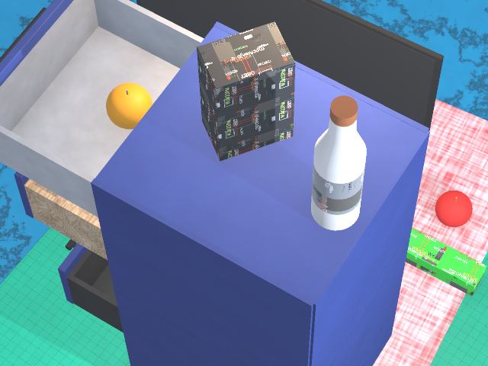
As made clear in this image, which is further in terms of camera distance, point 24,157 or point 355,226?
point 24,157

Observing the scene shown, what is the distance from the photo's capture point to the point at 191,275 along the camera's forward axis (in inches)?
71.46

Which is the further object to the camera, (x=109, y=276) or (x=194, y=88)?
(x=109, y=276)

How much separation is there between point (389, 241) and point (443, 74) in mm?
1760

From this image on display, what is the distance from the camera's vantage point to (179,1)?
7.646ft

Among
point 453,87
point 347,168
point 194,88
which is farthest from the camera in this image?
point 453,87

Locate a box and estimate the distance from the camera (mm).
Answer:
(444,262), 2371 mm

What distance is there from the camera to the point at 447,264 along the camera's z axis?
236.9 cm

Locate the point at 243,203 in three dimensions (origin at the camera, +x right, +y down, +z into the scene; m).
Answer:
(0.000, 0.026, 1.745)

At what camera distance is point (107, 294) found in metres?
2.240

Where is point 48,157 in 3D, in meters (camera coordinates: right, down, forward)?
(-0.252, -0.033, 1.819)

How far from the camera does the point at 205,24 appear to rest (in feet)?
7.685

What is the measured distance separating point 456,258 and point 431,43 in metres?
1.373

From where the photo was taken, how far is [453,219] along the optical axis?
2.406 metres

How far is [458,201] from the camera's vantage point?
240.5 centimetres

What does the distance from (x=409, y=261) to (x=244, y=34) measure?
844 mm

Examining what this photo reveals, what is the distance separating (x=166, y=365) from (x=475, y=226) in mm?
625

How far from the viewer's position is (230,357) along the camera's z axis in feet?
6.487
